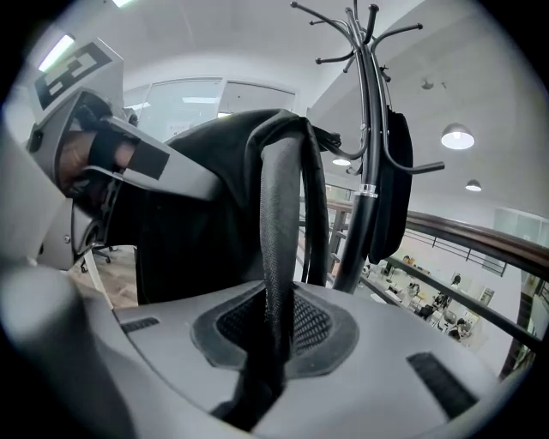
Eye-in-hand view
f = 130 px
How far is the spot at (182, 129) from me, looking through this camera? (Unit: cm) 109.7 cm
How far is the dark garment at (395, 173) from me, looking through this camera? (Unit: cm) 17.5 cm
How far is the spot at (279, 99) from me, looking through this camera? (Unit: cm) 149.1 cm
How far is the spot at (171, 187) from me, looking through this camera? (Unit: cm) 7.0 cm
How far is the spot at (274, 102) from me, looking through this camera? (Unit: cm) 160.8 cm
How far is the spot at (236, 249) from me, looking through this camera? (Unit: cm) 12.4 cm
